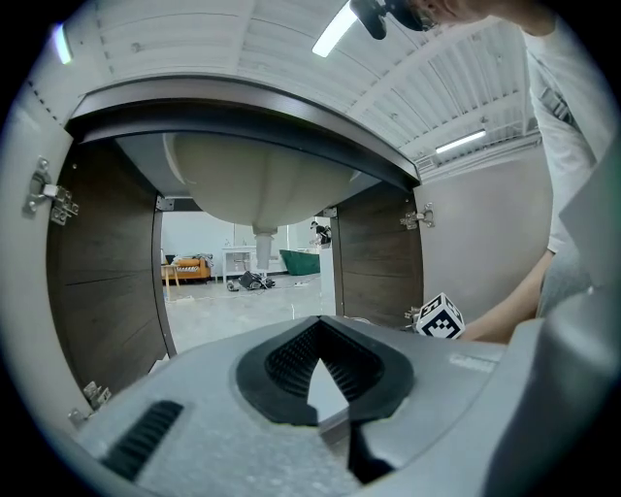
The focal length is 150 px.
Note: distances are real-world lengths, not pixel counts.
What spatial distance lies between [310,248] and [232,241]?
237.0cm

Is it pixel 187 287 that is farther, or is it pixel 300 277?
pixel 300 277

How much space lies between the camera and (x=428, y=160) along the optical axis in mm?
2938

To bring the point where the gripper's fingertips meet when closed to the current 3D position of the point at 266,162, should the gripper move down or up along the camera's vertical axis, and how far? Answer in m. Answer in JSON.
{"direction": "up", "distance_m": 0.198}

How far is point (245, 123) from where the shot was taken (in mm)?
145

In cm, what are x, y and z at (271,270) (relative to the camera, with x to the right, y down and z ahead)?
(-119.6, 67.3, 388.2)

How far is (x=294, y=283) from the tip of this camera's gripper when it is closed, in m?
2.626

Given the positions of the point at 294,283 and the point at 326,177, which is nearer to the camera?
the point at 326,177

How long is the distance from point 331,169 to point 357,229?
1.168 feet

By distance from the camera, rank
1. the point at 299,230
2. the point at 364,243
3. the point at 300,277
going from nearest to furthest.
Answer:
1. the point at 364,243
2. the point at 300,277
3. the point at 299,230

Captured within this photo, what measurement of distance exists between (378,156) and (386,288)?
1.366 feet

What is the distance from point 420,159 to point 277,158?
4.512 meters

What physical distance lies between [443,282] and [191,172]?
0.617 m

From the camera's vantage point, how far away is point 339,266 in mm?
714

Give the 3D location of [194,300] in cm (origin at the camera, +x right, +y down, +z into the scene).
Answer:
(-152.8, 69.6, 149.1)

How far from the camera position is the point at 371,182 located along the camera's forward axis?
48.5 cm

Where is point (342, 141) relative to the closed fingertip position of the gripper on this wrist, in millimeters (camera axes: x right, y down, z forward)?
(37, -228, 103)

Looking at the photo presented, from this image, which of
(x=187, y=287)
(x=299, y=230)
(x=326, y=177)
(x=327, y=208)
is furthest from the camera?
(x=299, y=230)

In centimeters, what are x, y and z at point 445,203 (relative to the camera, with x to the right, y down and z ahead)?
(32.2, -10.5, 28.3)

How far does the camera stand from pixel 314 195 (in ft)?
1.097

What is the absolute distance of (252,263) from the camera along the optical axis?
321.7 cm

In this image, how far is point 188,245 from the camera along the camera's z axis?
2967mm

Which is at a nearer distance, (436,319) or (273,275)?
(436,319)

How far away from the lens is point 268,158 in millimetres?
224

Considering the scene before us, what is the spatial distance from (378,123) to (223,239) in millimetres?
4413

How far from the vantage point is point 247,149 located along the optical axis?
0.202m

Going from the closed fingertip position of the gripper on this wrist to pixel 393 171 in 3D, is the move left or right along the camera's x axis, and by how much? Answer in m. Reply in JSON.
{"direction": "right", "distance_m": 0.176}
